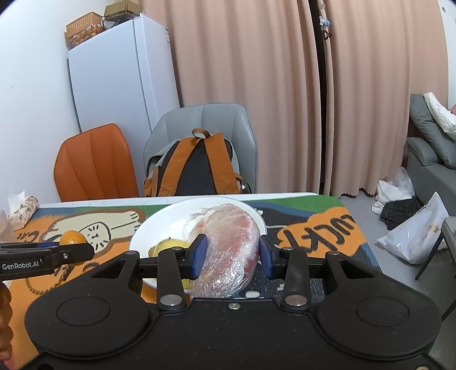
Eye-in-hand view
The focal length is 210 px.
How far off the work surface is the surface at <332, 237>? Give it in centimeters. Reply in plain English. The surface at <332, 237> is 0.0 centimeters above the work surface.
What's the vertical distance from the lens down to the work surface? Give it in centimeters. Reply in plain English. The camera is 23.4 centimeters above the work surface.
